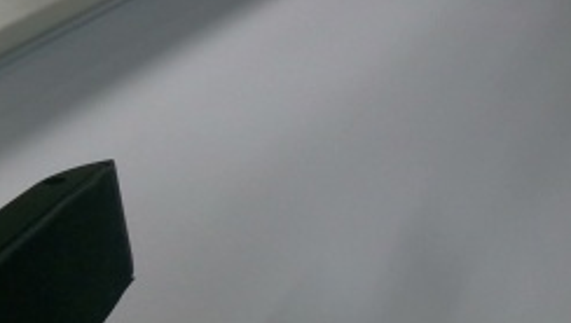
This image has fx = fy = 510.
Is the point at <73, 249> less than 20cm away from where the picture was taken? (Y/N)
Y

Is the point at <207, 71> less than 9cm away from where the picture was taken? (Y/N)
N

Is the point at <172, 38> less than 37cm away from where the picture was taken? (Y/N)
Y

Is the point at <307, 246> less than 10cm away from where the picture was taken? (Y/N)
N

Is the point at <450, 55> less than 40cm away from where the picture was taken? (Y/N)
Y

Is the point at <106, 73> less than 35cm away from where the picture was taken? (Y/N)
Y

